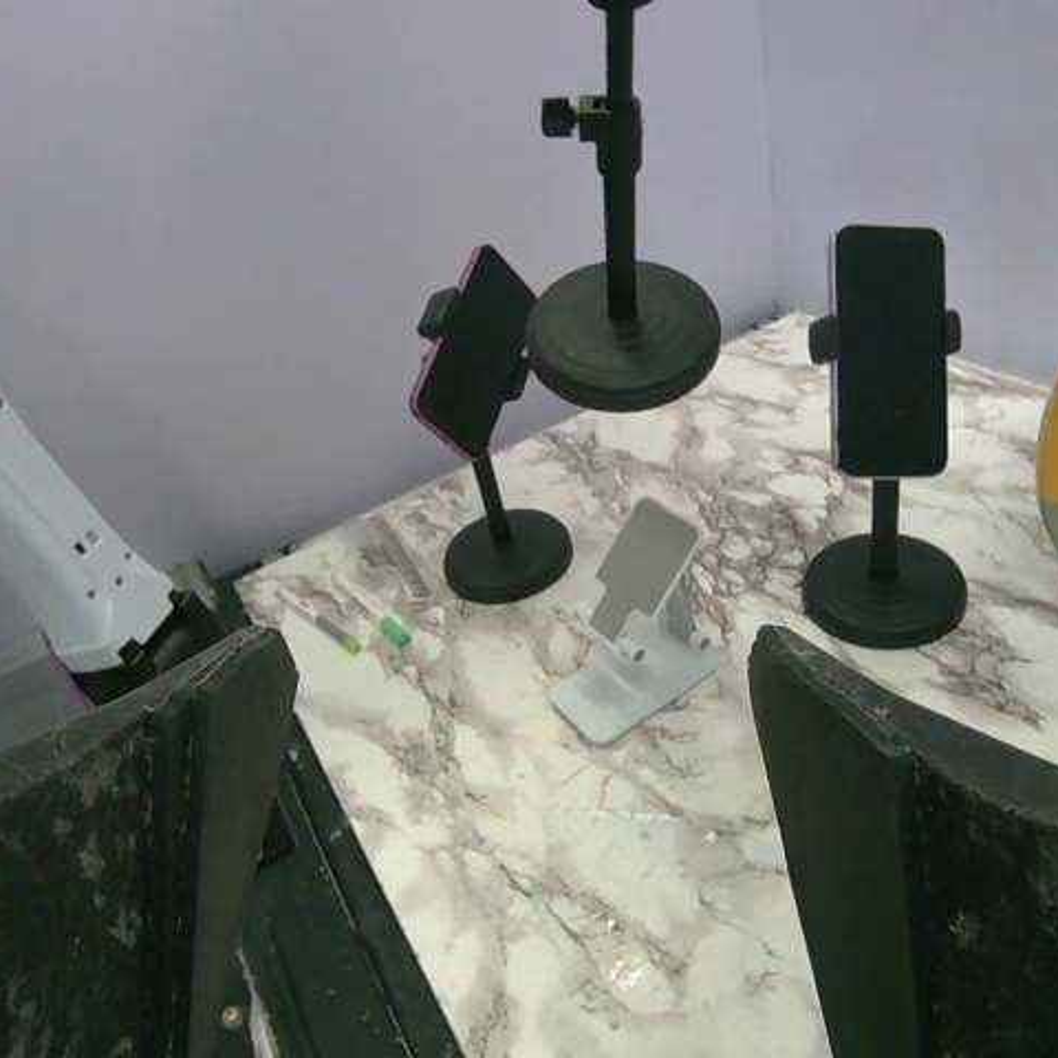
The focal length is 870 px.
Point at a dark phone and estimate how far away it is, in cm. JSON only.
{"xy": [887, 270], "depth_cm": 49.4}
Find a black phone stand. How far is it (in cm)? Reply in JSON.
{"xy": [505, 556], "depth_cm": 73.0}
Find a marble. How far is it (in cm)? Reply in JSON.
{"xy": [594, 898], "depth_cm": 48.8}
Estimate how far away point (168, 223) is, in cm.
70.4
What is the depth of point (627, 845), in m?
0.51
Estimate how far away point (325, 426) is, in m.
0.85
